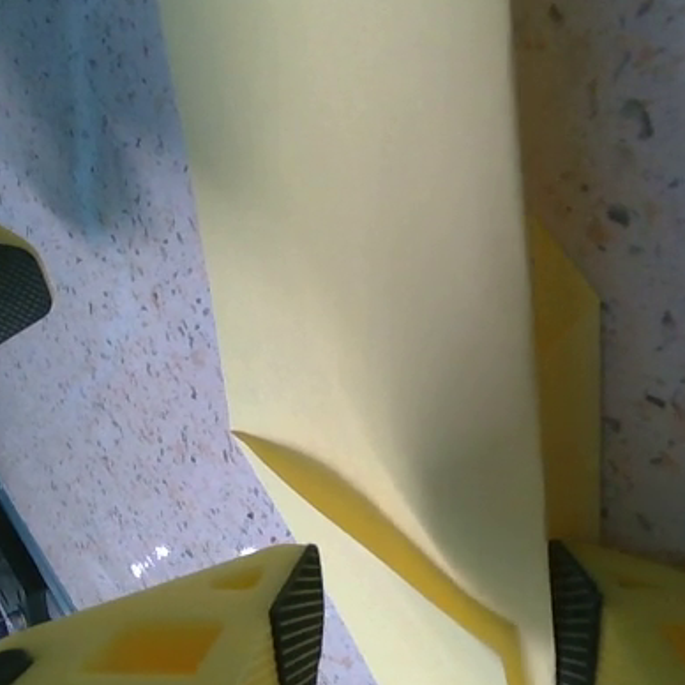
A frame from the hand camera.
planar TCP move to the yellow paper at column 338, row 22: 13 mm to the left, then 67 mm up.
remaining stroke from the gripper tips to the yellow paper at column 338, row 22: 34 mm.
